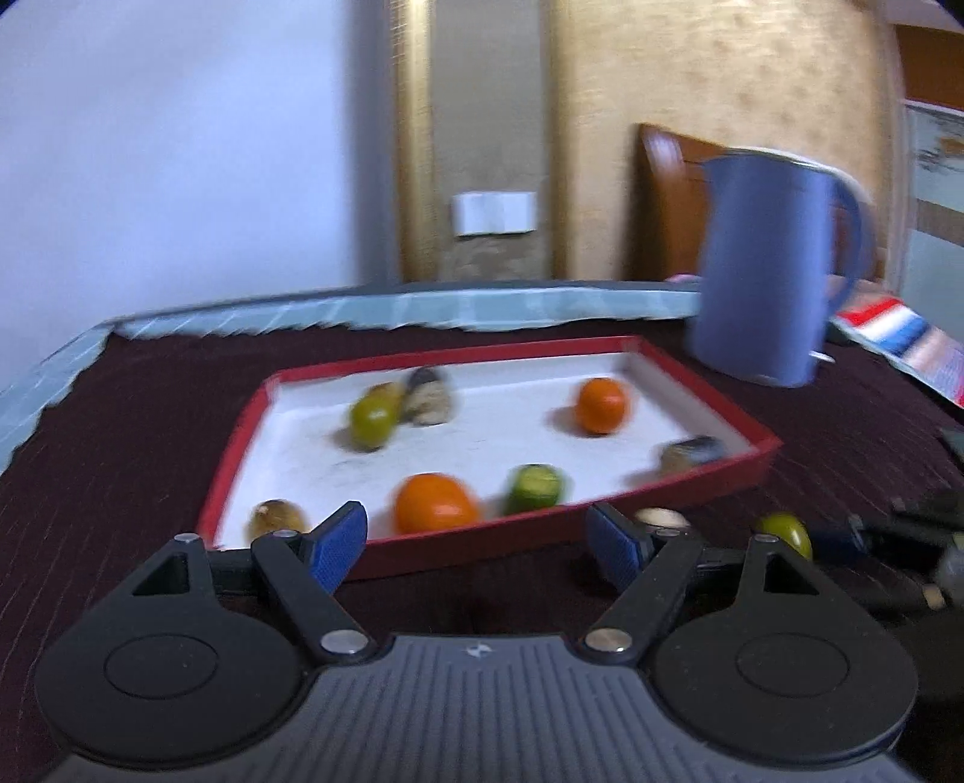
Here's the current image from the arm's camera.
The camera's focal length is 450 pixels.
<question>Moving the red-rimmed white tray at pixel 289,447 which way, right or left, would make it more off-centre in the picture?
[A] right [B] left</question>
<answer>[B] left</answer>
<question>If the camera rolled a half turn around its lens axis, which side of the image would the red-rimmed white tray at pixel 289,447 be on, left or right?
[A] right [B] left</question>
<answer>[A] right</answer>
